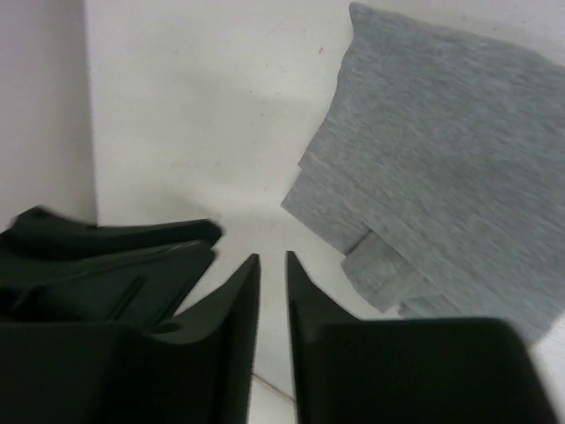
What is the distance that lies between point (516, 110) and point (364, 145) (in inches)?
3.70

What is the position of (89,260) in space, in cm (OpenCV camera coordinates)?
(-9.5, 2.2, 16.8)

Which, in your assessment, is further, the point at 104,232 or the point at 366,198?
the point at 366,198

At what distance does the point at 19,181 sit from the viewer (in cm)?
52.0

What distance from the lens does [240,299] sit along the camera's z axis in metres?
0.094

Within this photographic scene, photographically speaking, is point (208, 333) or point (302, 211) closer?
point (208, 333)

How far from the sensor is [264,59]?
1.002 feet

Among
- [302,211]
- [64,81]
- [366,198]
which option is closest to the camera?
[366,198]

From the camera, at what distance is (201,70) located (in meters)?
0.357

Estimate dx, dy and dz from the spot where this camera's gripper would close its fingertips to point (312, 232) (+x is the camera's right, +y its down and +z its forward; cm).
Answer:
(3.0, -0.4, 15.8)

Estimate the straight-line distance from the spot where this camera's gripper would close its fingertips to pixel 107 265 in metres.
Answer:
0.083

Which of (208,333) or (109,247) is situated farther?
(109,247)

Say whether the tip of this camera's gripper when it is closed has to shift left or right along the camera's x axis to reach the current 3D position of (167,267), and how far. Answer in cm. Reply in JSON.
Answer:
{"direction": "left", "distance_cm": 5.3}

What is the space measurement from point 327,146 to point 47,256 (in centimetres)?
20.5

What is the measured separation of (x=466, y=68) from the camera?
21.1cm

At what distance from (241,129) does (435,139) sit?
183 mm

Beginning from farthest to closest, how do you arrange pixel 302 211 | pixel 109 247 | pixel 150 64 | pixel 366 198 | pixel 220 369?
pixel 150 64 → pixel 302 211 → pixel 366 198 → pixel 109 247 → pixel 220 369

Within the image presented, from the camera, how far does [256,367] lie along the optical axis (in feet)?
1.264

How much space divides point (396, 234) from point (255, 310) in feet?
0.521

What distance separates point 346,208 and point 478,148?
0.327 ft

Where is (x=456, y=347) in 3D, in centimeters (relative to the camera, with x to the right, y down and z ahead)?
(1.6, 1.2, 3.2)

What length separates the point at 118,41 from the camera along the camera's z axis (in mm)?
441

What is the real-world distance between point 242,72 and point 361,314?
0.242m

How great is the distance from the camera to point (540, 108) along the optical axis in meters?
0.193

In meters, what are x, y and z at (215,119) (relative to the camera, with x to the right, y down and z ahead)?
(-0.070, -0.098, 0.357)

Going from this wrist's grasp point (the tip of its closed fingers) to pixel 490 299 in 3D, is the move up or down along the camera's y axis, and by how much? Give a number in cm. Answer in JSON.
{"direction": "down", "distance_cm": 3.5}

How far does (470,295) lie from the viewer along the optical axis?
0.229 meters
